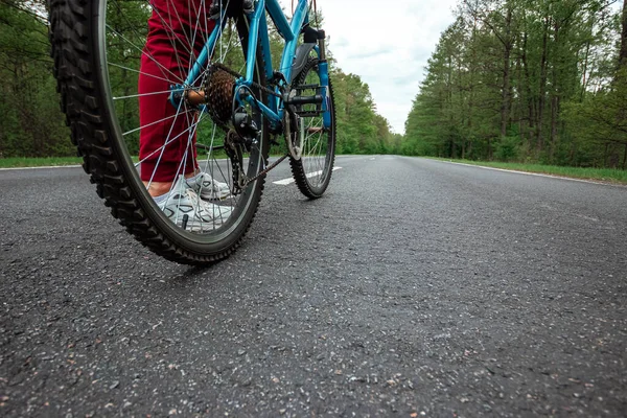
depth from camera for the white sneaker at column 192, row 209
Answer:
around 120.7 centimetres
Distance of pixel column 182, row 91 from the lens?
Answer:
around 119.4 centimetres
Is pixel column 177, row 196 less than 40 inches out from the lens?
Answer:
no
